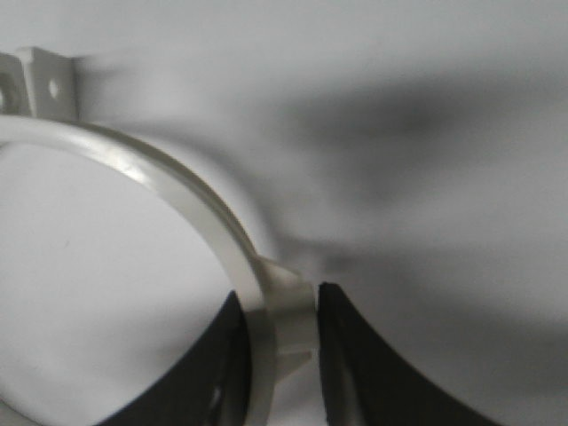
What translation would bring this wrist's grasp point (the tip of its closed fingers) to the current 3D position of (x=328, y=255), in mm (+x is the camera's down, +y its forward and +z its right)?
(-15, 23, 12)

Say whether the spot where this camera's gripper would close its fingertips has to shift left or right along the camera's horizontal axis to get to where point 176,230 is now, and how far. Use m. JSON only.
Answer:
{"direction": "left", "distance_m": 0.037}

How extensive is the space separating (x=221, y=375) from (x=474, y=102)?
0.107m

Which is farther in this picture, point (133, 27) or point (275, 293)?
point (133, 27)

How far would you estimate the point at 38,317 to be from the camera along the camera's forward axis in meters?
0.149

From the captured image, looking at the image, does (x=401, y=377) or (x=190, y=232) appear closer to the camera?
(x=401, y=377)

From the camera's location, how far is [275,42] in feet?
0.440

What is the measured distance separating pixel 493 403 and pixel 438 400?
0.094 meters

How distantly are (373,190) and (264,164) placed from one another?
0.035m

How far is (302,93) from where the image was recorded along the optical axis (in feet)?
0.442

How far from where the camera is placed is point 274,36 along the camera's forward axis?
0.134 meters

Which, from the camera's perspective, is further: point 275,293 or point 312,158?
point 312,158

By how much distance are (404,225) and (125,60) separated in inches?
3.97

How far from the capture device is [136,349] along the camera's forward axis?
14.8cm

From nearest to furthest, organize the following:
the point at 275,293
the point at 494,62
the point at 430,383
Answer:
the point at 430,383 < the point at 275,293 < the point at 494,62

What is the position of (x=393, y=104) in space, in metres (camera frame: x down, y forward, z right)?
(-0.030, 0.133, 0.034)

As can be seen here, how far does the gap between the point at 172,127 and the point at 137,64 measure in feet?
0.072

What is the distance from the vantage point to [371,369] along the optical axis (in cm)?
7.4

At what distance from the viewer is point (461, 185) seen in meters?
0.134

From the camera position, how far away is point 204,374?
0.074 meters

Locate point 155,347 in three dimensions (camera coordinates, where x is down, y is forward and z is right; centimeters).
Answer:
(4.9, 14.8, -4.2)

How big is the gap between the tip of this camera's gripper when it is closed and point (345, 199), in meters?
0.043

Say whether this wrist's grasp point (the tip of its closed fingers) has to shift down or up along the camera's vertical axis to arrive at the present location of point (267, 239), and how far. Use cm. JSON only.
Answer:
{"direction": "up", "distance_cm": 2.0}

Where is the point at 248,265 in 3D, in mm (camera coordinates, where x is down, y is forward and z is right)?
(14, 95, -7)

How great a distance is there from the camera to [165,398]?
68 mm

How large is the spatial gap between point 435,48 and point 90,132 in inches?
3.90

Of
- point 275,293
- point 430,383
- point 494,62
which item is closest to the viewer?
point 430,383
